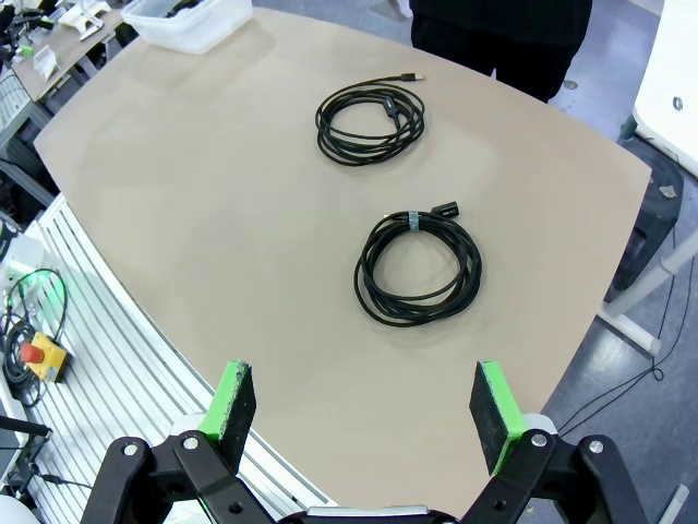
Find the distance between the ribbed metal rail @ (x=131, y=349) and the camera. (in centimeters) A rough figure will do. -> 63 centimeters
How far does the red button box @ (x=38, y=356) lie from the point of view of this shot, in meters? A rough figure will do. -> 0.58 meters
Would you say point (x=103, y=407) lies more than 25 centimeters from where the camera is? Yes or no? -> yes
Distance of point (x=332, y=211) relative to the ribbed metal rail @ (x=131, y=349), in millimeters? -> 456 millimeters
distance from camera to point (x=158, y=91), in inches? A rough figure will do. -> 27 inches
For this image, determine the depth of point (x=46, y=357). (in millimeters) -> 595 millimeters
